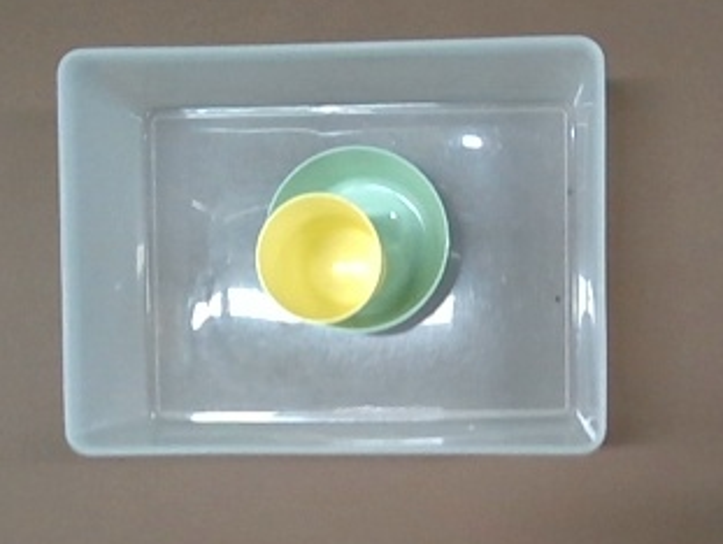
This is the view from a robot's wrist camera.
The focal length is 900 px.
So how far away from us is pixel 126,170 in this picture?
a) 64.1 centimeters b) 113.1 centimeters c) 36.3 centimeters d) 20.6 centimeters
a) 64.1 centimeters
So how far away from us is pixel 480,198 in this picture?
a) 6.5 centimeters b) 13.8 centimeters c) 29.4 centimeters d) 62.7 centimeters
d) 62.7 centimeters
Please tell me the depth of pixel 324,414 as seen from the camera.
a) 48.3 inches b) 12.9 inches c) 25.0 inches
c) 25.0 inches
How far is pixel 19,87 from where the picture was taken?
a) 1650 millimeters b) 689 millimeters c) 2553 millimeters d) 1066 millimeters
b) 689 millimeters
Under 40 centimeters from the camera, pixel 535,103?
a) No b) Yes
a) No
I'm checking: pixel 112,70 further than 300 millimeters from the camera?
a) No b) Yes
b) Yes
